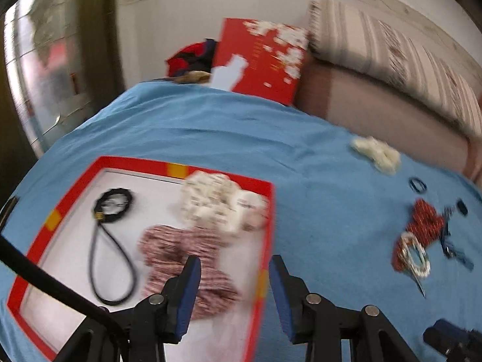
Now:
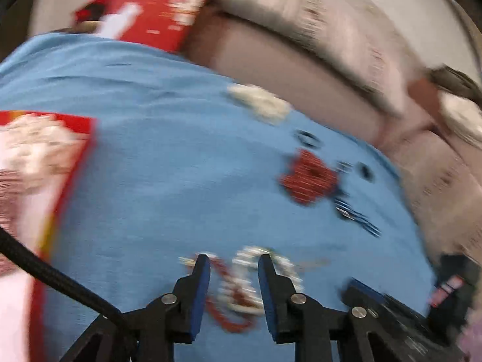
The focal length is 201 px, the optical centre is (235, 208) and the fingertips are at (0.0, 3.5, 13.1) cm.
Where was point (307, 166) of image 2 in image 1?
[425, 215]
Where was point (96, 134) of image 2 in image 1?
[275, 197]
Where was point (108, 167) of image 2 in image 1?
[293, 228]
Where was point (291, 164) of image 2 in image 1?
[413, 215]
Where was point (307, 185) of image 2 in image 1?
[426, 233]
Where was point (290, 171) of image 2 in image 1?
[412, 221]
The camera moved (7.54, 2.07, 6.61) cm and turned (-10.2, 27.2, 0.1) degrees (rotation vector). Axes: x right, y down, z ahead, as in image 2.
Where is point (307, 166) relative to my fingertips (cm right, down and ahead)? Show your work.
In image 1: (425, 215)
Lens distortion: too large to triangulate
Depth by eye: about 26.3 cm
Right of the camera: about 9.9 cm
Down from the camera: about -5.9 cm
From the fingertips = (right, down, depth) - fingertips = (9.9, -5.9, 26.3) - (0.0, 3.5, 13.1) = (9.9, -9.4, 13.2) cm
Is that point where the fingertips would close? no
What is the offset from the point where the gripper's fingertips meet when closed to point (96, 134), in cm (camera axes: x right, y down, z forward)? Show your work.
In image 1: (275, 197)
Lens distortion: too large to triangulate
Depth by eye: about 17.2 cm
Right of the camera: about -15.4 cm
Down from the camera: about -8.2 cm
From the fingertips = (right, down, depth) - fingertips = (-15.4, -8.2, 17.2) - (0.0, 3.5, 13.1) = (-15.4, -11.7, 4.1) cm
Is that point where the fingertips would close? no
